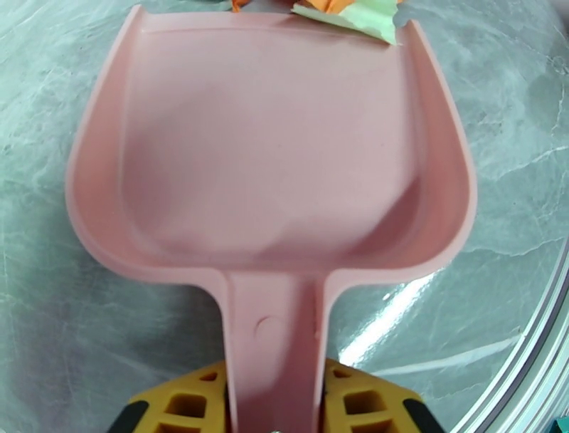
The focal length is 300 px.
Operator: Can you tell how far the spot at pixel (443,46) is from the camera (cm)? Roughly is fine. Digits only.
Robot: 13
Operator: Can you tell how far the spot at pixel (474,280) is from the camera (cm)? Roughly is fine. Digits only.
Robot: 12
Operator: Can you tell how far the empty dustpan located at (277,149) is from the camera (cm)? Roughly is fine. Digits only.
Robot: 11
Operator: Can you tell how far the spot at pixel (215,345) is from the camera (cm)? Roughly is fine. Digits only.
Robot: 11
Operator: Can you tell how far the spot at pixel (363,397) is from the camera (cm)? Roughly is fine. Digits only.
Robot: 7
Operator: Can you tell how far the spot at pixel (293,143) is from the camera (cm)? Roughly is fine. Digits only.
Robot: 11
